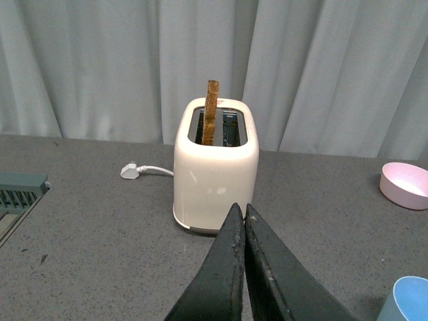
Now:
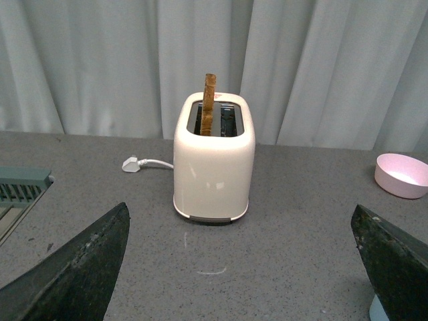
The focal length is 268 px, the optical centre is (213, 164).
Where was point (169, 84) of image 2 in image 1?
[170, 88]
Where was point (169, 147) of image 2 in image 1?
[169, 153]
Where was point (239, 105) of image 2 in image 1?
[242, 112]
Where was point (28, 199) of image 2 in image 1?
[23, 205]
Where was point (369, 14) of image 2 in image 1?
[376, 19]
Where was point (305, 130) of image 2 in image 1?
[308, 137]
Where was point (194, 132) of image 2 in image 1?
[196, 140]
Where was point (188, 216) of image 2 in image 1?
[188, 227]
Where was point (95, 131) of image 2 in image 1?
[93, 135]
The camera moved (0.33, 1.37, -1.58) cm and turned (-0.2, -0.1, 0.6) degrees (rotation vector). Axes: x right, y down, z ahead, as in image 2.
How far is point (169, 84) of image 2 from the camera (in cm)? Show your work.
Same point in image 1: (170, 88)
Lens distortion: small
Corrected for the turn = (170, 88) rotated by (0.2, 0.1, -0.6) degrees = (170, 87)
Disparity in y = 87 - 84 = 3 px, too small to triangulate
Depth ≈ 63.2 cm
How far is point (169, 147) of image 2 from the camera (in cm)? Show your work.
Same point in image 1: (169, 153)
Lens distortion: small
Corrected for the turn = (169, 153) rotated by (0.2, 0.1, -0.6) degrees = (169, 153)
Disparity in y = 153 - 147 = 6 px, too small to triangulate
Depth ≈ 67.4 cm
